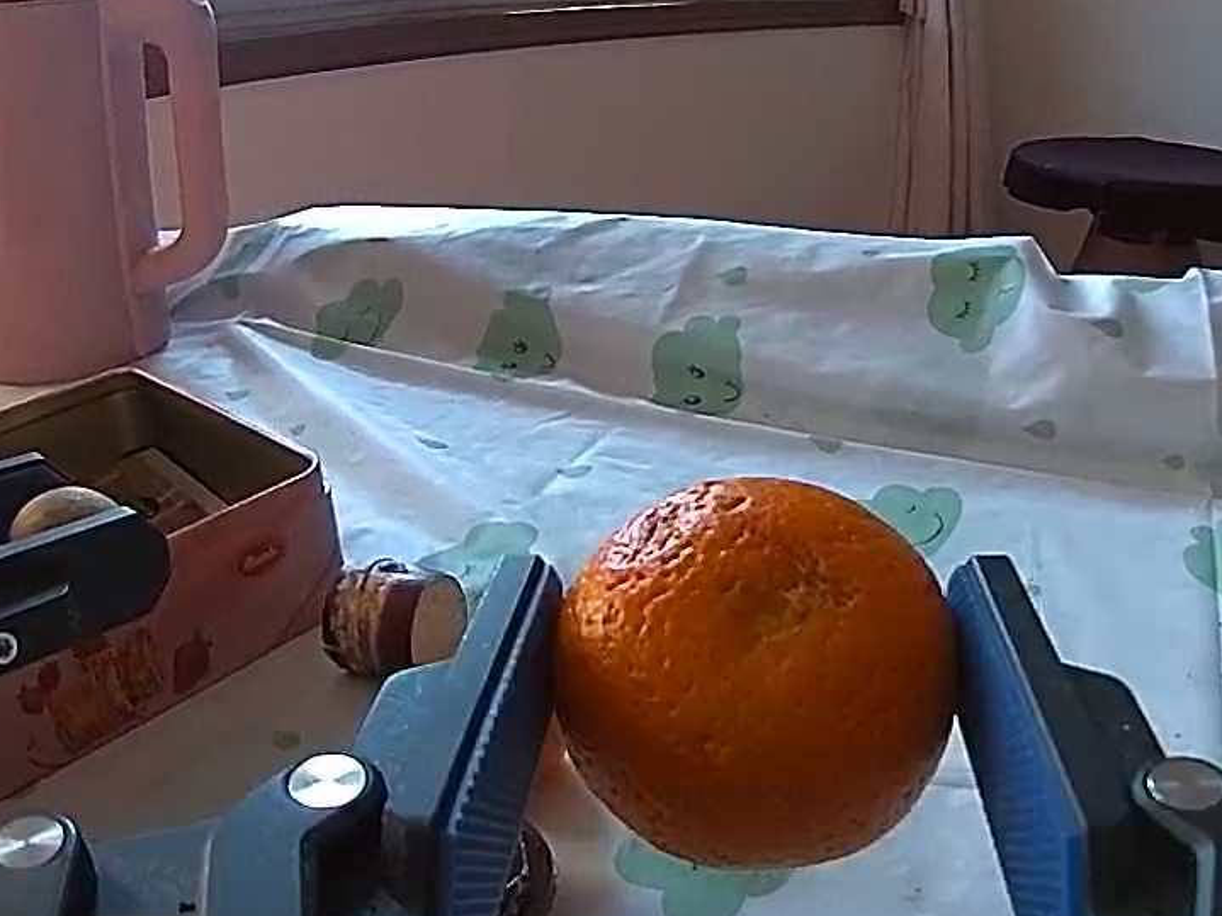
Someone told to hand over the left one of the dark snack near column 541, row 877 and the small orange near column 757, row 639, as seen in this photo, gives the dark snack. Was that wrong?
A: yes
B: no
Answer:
B
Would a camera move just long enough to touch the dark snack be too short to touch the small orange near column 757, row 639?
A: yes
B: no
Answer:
B
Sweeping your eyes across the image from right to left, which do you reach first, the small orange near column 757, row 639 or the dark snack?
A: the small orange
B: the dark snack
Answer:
A
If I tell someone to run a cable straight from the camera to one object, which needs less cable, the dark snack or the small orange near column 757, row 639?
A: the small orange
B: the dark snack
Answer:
A
